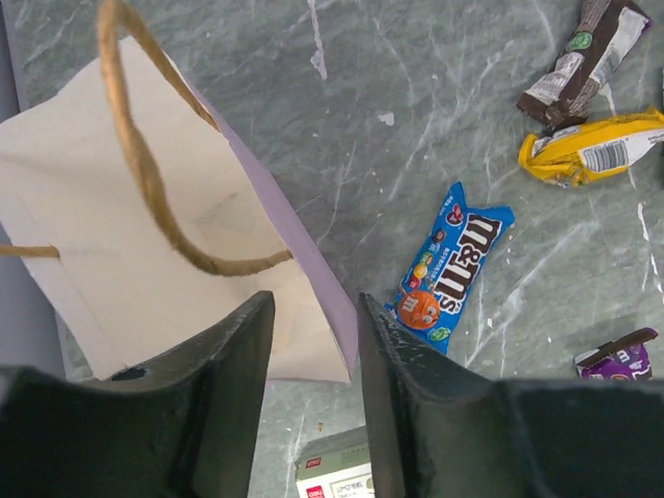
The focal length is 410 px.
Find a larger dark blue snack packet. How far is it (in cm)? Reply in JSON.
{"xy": [427, 305], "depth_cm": 31.2}
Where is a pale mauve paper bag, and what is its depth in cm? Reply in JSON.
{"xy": [130, 298], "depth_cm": 17.1}
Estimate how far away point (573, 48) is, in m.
0.31
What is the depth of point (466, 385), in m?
0.07
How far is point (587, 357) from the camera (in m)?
0.30
